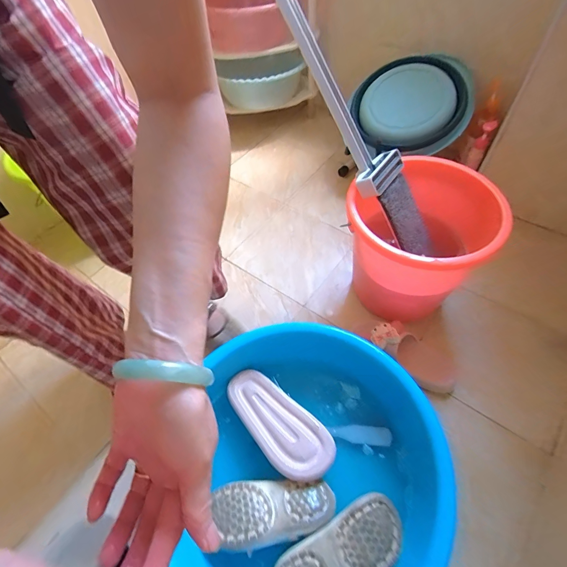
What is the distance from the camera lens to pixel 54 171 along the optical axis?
0.446m

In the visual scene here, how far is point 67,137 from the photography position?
1.324 feet

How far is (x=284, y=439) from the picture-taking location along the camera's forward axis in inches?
24.44

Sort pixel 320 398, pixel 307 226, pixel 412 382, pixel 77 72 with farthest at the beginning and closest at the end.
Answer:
pixel 307 226 → pixel 320 398 → pixel 412 382 → pixel 77 72

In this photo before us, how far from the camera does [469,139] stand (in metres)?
1.065

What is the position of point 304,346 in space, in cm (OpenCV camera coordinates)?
(4.6, 13.6, 71.0)

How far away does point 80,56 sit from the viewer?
0.386 metres

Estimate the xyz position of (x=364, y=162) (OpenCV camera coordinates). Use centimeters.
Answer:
(17.1, -25.5, 69.5)

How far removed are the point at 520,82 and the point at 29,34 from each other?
1066 millimetres

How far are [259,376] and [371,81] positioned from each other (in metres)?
1.069

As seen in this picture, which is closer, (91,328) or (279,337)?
(91,328)

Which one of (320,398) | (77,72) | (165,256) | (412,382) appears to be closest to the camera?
(165,256)

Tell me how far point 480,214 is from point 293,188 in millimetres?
638

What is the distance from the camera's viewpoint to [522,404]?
731mm

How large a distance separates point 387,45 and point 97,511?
4.665 feet

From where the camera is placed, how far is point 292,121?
4.682 feet

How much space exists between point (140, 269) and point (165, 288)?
0.029m

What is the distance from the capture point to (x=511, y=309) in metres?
0.878

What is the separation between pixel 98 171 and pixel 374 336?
62.2 cm

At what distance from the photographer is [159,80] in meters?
0.231

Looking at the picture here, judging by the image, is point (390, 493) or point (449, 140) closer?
point (390, 493)

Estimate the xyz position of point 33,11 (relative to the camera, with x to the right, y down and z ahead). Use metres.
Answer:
(-0.265, -0.288, 0.349)

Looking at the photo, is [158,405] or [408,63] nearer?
[158,405]
